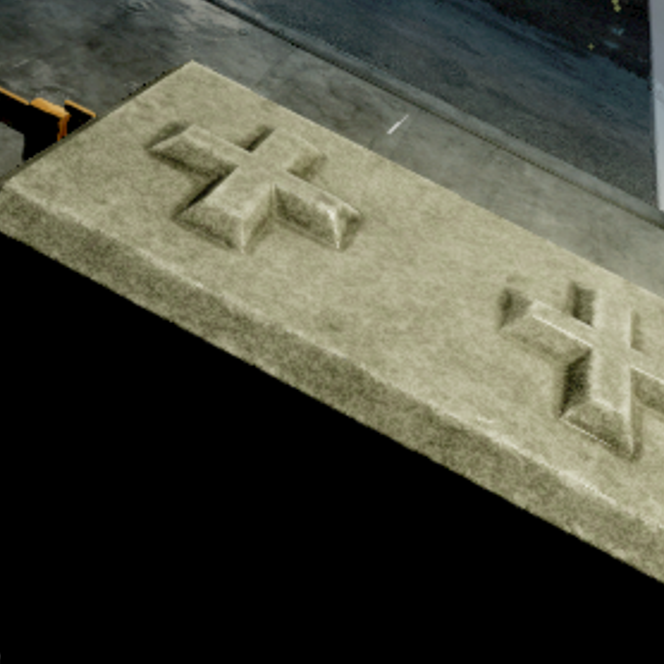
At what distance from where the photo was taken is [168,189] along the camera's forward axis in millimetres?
1847

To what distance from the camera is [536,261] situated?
2.18 metres

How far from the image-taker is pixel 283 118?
2.25 meters

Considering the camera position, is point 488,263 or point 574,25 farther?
point 574,25

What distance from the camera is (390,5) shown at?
900 centimetres

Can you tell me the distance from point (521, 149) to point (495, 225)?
4.93 m

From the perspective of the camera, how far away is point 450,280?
1.98 m

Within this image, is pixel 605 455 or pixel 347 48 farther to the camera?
pixel 347 48

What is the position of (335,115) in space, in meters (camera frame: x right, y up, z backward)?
(0.03, 1.80, -6.12)

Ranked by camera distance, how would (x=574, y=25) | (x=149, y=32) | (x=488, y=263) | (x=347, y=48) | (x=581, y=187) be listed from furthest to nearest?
(x=574, y=25) → (x=347, y=48) → (x=581, y=187) → (x=149, y=32) → (x=488, y=263)

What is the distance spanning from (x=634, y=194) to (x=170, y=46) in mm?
4783

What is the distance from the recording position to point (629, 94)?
968 cm

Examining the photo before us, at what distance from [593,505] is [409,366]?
48 centimetres

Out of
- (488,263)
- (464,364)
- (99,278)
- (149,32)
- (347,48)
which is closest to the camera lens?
(99,278)

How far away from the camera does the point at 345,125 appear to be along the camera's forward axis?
19.9 ft

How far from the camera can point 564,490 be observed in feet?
5.43

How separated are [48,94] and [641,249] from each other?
4.77 metres

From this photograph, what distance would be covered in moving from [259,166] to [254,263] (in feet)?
1.06

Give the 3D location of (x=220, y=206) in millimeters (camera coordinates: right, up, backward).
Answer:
(-263, 304, -1789)

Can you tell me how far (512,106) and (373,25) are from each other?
6.11ft

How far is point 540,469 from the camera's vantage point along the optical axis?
166cm

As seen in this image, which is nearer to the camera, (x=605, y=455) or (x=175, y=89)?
(x=605, y=455)

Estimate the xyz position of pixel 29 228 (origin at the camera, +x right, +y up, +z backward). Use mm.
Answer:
(-662, 236, -1676)
